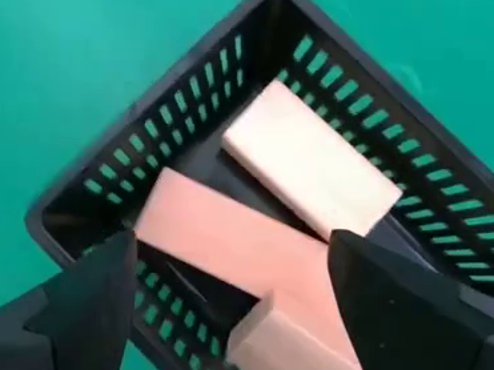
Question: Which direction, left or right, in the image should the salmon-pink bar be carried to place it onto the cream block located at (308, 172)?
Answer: right

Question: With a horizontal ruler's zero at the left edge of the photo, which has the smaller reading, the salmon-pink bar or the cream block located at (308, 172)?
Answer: the salmon-pink bar

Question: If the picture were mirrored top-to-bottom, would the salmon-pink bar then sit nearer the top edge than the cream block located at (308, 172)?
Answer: yes

